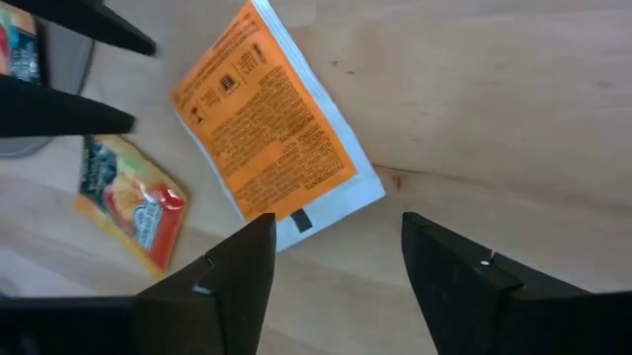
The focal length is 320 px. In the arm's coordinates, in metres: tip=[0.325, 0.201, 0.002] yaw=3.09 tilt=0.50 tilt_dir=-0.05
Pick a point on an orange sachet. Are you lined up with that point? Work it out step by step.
Orange sachet: at (274, 128)
Spot straight below the gripper: (355, 220)
Gap right in the image ≈ -0.033 m
Gap up in the image ≈ 0.030 m
Image right, in the arm's axes = (cos(yaw), sin(yaw)) = (cos(3.09), sin(3.09)) = (-0.999, 0.052)
Image up, in the arm's axes = (-sin(yaw), cos(yaw)) = (-0.052, -0.999)
Move = gap right × image right + gap up × image up = -0.033 × (-0.999, 0.052) + 0.030 × (-0.052, -0.999) = (0.031, -0.032) m
New position = tip + move = (0.325, 0.201) + (0.031, -0.032) = (0.356, 0.169) m
Length of the move = √(0.031² + (-0.032)²) = 0.045 m
Lined up (within 0.02 m)? 0.045 ≥ 0.02, so no
